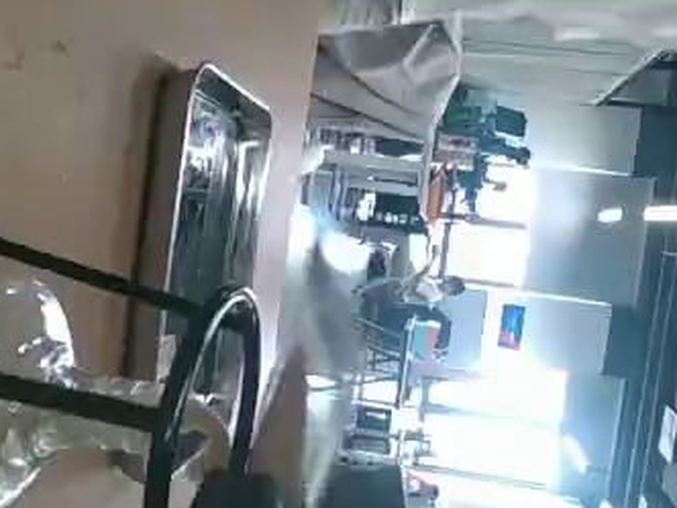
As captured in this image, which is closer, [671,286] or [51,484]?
[51,484]

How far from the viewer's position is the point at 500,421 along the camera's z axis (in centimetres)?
610.4

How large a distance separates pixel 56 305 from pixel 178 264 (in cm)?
27.0

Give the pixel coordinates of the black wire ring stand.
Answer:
[188,378]

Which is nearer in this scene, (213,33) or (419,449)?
(213,33)

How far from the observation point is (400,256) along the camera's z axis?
6.085m

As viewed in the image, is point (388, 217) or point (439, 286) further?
point (439, 286)

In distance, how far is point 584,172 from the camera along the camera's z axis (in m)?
6.078

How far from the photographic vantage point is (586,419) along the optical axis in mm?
6064

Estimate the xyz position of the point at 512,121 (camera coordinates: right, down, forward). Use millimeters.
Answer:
(1361, -1033, 6130)

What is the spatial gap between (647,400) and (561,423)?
67.3 centimetres

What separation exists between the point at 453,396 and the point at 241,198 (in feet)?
18.651

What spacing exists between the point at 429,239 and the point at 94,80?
5.686 m

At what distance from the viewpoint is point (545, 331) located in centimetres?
607.4

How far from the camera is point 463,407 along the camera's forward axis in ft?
20.084

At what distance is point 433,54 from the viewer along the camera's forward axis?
1.752 m

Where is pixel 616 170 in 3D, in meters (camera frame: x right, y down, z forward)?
(2.159, -0.648, 6.061)

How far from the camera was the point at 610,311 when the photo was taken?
6.031 m
